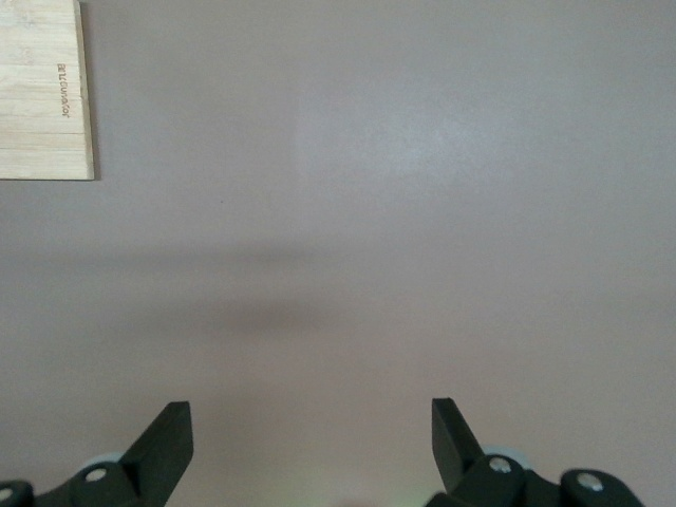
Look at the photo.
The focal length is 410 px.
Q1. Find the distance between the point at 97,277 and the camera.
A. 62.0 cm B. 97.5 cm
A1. A.

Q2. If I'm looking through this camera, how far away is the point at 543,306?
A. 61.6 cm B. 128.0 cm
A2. A.

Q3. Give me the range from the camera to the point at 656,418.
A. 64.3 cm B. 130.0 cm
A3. A.

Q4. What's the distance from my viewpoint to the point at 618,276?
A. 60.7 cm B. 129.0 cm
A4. A.

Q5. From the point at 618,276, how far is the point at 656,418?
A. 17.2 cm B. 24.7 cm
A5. B.

